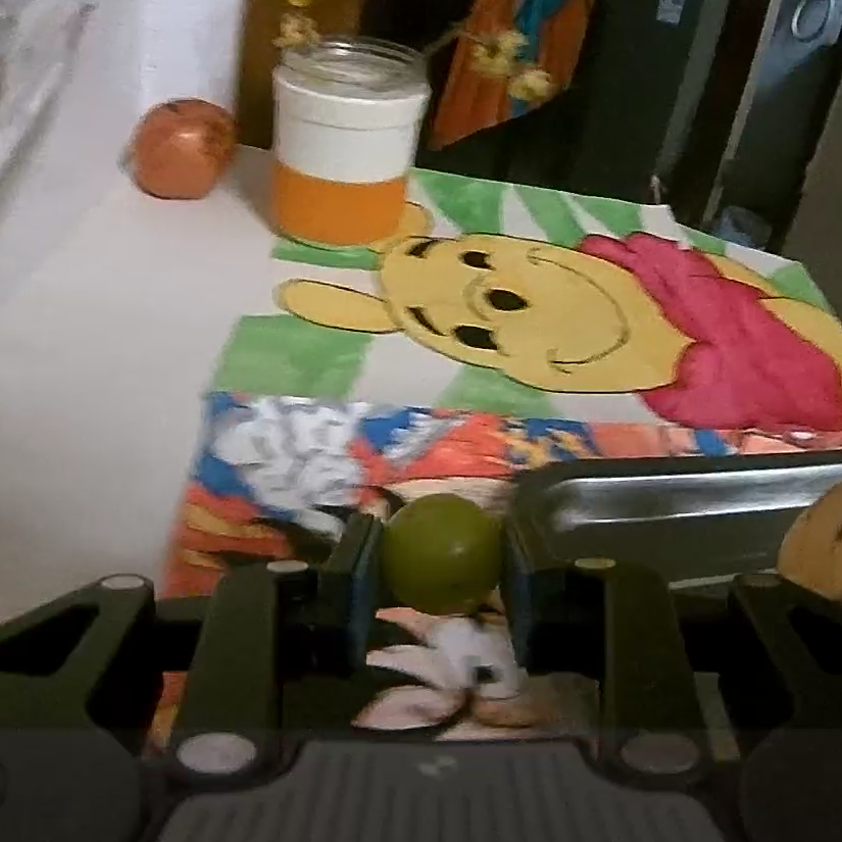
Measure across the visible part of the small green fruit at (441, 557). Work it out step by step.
Physical size ≈ 2.4 cm
Edge pixels: (441, 493), (441, 613)
Size in the image = 613 - 493 = 120 px
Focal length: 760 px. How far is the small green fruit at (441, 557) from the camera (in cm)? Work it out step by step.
Distance from the camera = focal length × physical size / size in the image = 760 × 2.4 / 120 = 15.2 cm
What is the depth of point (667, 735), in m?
0.060
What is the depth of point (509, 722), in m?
0.205
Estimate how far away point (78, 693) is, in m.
0.066
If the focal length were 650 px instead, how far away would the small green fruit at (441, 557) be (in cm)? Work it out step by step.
Distance from the camera = focal length × physical size / size in the image = 650 × 2.4 / 120 = 13.0 cm
